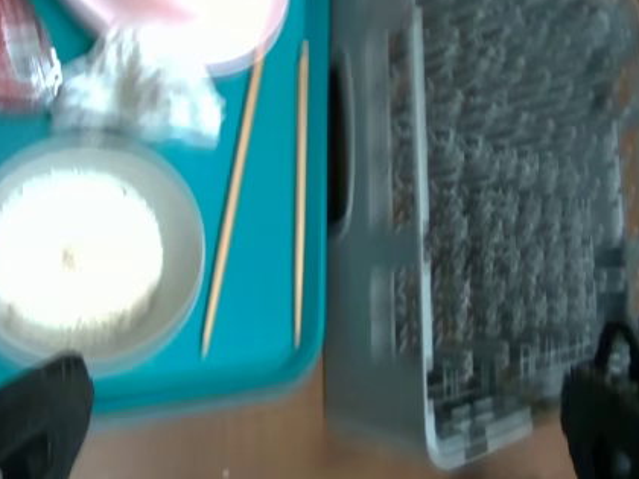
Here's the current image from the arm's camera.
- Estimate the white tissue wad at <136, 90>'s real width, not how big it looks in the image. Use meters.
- about 0.091 m
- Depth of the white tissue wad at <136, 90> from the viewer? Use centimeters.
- about 28.5 cm
